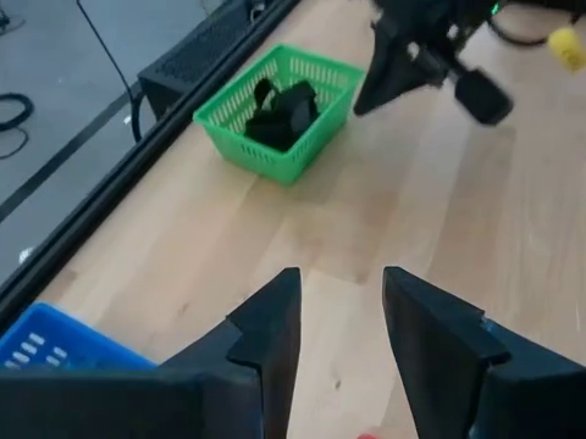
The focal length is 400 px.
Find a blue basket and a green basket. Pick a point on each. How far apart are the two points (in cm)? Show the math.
Blue basket: at (49, 340), depth ≈ 28.1 cm
Green basket: at (287, 65), depth ≈ 46.0 cm
Offset in the image plane ≈ 31.4 cm
Depth offset = 46.0 − 28.1 = 17.9 cm
Distance = √(offset in the image plane² + depth offset²) = √(31.4² + 17.9²) = 36.1 cm
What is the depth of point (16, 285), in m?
0.325
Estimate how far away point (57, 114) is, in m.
1.775
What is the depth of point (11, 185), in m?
1.537
